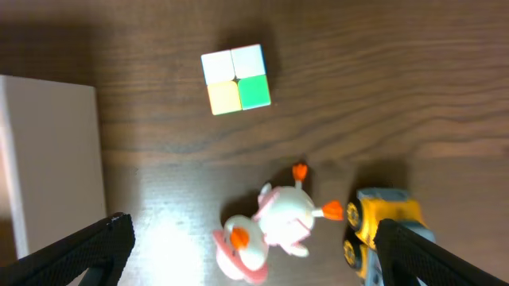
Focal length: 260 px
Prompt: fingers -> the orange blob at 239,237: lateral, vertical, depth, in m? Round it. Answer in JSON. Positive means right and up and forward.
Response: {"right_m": -0.01, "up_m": -0.10, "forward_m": 0.10}

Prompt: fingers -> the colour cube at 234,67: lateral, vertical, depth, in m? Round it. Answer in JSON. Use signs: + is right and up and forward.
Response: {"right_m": -0.02, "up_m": 0.04, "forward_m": 0.15}

